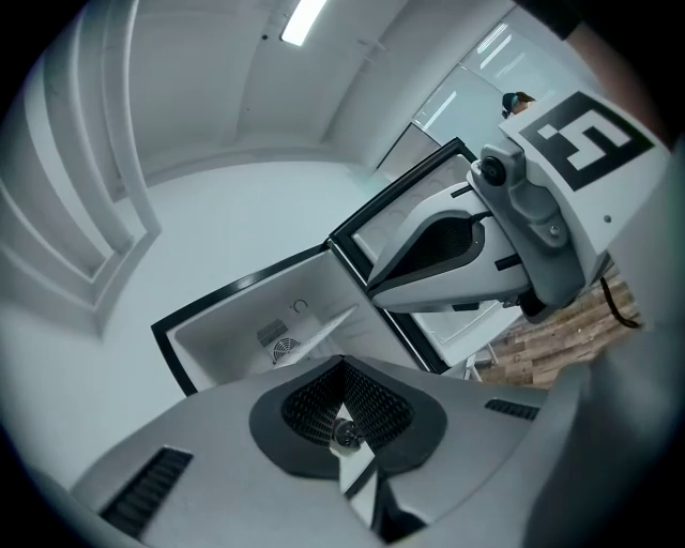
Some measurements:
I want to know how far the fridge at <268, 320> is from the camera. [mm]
Its depth is about 443 mm.
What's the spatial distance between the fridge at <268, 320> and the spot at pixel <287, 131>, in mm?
It comes to 2612 mm.
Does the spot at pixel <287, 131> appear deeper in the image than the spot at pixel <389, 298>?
Yes.
